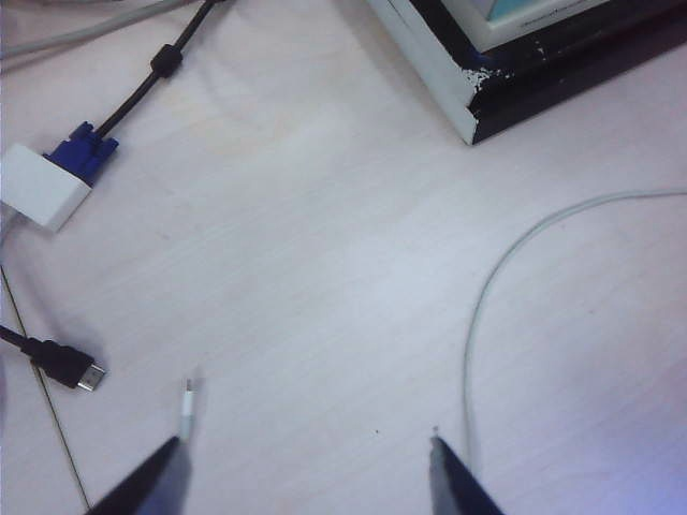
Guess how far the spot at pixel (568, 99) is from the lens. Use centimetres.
37.3 cm

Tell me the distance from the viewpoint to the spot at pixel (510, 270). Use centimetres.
32.8 cm

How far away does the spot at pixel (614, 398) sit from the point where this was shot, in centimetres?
30.2 cm

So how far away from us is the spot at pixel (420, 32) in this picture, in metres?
0.344 m

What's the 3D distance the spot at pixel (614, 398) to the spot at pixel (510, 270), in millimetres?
99 mm

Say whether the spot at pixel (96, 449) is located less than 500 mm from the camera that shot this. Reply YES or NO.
YES

